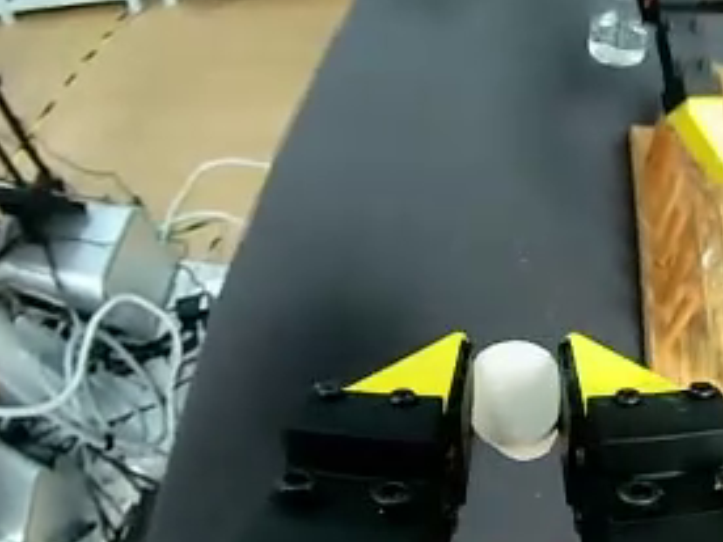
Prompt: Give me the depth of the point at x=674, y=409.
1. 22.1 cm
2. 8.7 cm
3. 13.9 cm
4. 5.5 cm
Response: 2.

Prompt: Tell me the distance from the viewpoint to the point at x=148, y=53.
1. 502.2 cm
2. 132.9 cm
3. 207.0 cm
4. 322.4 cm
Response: 3.

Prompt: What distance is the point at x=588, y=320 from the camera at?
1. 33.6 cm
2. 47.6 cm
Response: 1.

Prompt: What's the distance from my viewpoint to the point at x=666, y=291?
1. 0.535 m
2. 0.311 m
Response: 2.

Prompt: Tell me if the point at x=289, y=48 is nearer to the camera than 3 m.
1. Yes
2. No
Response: 1.

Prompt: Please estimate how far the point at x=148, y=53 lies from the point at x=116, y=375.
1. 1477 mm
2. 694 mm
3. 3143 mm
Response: 1.

